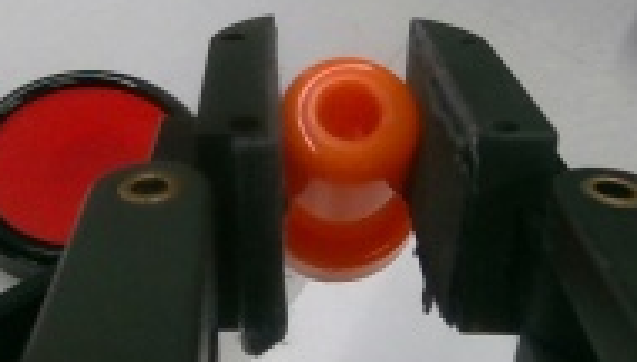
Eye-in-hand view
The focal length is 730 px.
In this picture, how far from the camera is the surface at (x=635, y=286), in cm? Around 6.4 cm.
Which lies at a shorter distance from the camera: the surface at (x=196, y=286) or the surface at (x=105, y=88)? The surface at (x=196, y=286).
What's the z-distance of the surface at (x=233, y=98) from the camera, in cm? Around 8.8 cm.
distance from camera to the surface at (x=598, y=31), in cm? Around 29.3 cm.
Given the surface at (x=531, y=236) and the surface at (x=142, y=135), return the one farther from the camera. The surface at (x=142, y=135).
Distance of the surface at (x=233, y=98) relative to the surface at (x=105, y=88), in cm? Around 13.7 cm.
